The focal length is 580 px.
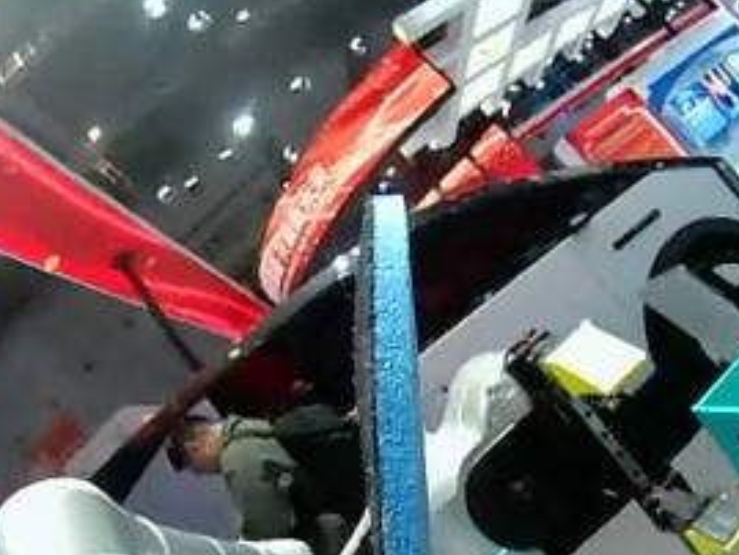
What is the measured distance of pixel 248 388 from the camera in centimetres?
286.1

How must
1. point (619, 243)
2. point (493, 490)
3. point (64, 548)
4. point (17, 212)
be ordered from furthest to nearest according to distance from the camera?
point (17, 212) → point (619, 243) → point (64, 548) → point (493, 490)

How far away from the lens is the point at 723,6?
6.26 metres

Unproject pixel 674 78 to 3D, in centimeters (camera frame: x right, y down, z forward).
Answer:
(381.4, -273.9, 651.7)

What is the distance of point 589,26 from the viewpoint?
7326 mm

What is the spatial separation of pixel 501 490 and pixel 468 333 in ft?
7.89

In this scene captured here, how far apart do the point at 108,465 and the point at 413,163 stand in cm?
533.7

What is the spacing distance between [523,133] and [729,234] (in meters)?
4.87

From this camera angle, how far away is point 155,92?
19.518 ft

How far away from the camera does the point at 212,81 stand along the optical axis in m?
6.31

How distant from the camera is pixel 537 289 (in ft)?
8.80

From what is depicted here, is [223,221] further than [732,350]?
Yes

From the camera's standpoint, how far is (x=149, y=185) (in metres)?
6.84

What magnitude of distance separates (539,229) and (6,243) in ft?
17.79

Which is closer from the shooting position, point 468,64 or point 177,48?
point 177,48

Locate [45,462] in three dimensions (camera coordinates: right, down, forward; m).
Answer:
(-3.897, 2.010, 5.896)

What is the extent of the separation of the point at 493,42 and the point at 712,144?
317.3cm

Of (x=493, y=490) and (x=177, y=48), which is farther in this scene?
(x=177, y=48)

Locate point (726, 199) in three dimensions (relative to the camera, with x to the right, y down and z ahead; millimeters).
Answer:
(1907, -501, 2730)

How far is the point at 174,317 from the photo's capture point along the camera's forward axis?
696.1cm

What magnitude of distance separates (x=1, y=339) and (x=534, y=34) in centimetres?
808.2

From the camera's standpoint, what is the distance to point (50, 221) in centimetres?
566.1

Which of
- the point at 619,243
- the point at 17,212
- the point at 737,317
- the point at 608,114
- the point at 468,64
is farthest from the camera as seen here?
the point at 468,64
